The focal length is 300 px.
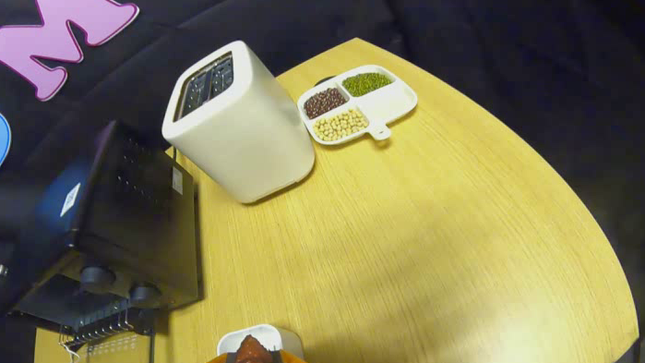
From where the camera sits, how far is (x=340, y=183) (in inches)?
14.24

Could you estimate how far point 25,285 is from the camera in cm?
20.3

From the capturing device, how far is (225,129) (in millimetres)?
295

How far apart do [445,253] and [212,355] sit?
276mm

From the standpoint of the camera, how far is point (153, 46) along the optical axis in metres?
0.583

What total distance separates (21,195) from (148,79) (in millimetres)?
584

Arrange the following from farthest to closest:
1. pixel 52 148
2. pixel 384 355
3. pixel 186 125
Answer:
pixel 52 148 → pixel 186 125 → pixel 384 355

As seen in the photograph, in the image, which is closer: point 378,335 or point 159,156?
point 378,335

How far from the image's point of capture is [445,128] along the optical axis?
1.146ft

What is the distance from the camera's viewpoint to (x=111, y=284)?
231mm

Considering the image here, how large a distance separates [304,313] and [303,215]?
13.1 cm

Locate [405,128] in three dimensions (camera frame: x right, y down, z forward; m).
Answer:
(0.109, -0.080, 0.376)

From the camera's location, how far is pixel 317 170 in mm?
391

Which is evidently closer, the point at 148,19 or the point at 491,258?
the point at 491,258

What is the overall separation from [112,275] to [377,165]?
0.323 m

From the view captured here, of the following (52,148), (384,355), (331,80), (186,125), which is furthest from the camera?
(52,148)

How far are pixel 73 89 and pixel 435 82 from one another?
0.786 metres

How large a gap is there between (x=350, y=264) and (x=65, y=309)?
0.486 metres

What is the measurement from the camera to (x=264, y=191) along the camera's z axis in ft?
1.215

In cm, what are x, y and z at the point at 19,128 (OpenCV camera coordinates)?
(-78.1, -22.8, 49.9)

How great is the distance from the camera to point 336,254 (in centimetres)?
30.1

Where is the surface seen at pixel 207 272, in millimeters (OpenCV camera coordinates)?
(-148, 134, 355)

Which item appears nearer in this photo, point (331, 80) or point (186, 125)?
point (186, 125)
